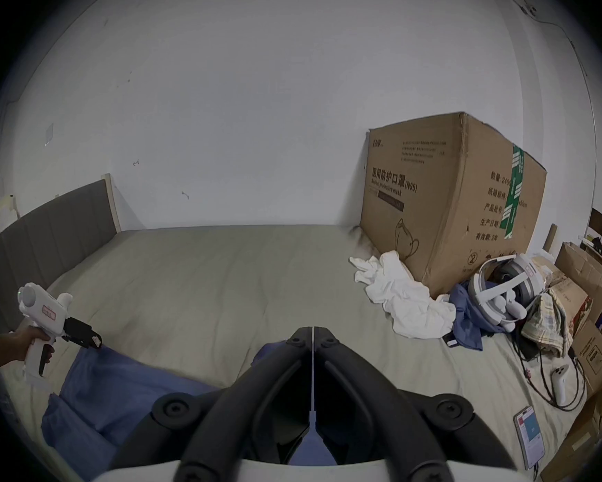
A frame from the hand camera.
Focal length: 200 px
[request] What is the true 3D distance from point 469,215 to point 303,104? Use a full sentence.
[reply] The estimated distance from point 303,104 to point 469,215 is 80.0 centimetres.
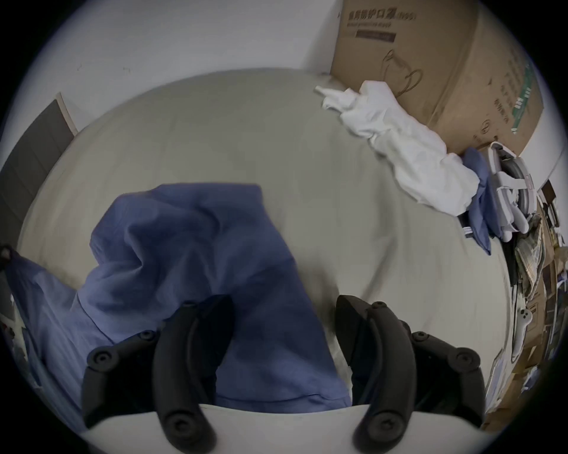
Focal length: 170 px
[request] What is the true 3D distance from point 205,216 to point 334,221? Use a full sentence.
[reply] The estimated distance from point 334,221 to point 205,216 is 10.2 centimetres.
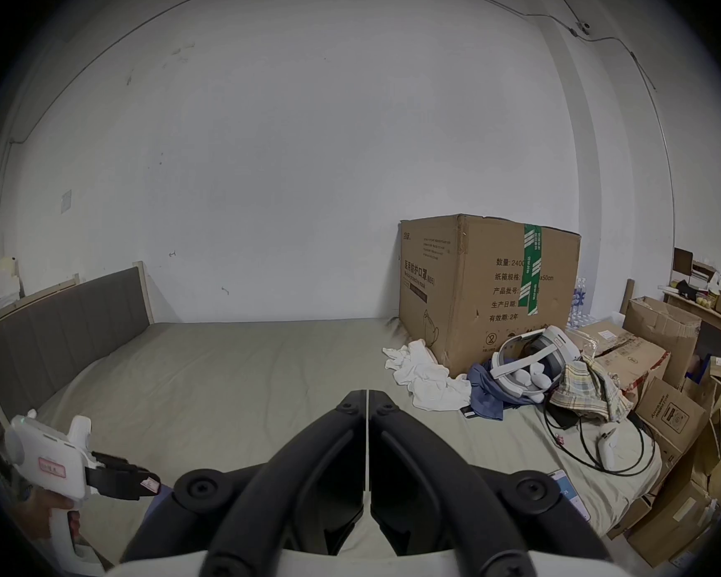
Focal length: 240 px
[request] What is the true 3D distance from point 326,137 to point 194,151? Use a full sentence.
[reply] The estimated distance from point 194,151 to point 326,137 is 72.9 centimetres.
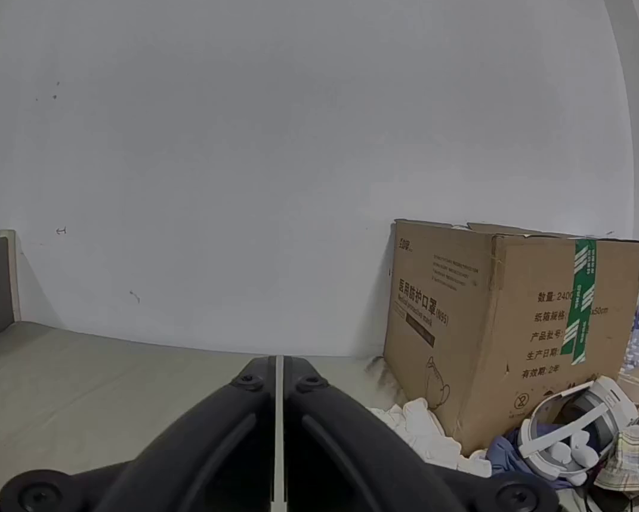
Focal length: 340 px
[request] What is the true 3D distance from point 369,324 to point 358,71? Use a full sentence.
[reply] The estimated distance from point 358,71 to point 369,324 is 90.9 centimetres.
